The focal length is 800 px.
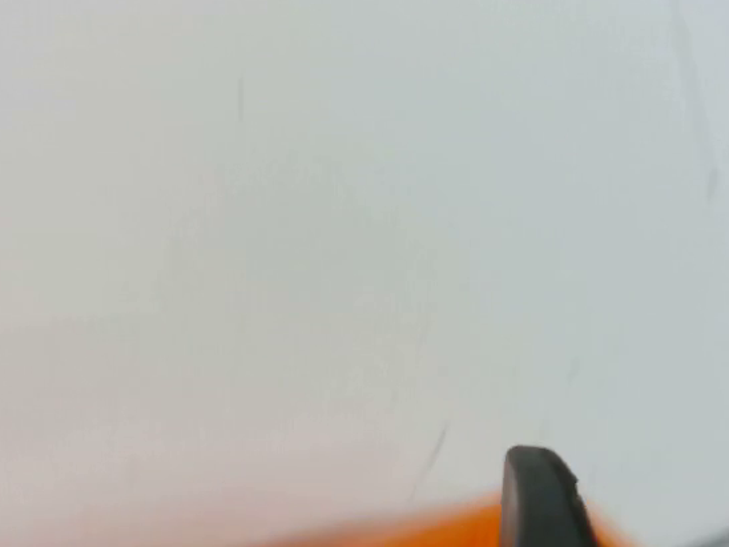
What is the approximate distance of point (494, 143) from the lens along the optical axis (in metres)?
0.249

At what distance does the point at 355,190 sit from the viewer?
0.226 m

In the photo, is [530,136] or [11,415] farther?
[530,136]

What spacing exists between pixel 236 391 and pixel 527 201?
0.372ft

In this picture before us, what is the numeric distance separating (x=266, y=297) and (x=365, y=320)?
0.123ft

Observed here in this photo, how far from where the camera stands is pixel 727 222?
1.097 feet

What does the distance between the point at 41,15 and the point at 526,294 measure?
183 mm

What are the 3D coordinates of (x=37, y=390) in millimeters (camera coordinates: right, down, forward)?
(-81, 29, 197)

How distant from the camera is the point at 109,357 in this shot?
205 mm

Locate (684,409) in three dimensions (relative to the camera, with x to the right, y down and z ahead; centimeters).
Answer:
(14.9, 6.4, 37.9)

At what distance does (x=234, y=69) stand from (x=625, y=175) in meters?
0.157

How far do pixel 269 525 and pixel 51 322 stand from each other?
0.355ft

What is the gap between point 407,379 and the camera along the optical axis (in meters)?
0.270

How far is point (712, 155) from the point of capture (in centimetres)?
31.0

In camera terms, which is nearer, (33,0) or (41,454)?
(33,0)

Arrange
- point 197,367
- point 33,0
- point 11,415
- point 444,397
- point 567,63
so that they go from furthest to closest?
point 444,397
point 567,63
point 197,367
point 11,415
point 33,0

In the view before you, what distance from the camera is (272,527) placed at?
0.262 metres

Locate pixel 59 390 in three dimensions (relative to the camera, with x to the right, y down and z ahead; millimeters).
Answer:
(-77, 29, 200)

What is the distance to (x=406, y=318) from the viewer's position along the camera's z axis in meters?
0.258

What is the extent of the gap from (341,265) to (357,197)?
0.068 feet

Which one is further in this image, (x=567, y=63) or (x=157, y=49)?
(x=567, y=63)

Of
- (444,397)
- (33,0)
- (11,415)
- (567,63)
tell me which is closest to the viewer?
(33,0)

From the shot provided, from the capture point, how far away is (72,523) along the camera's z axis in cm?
21.8
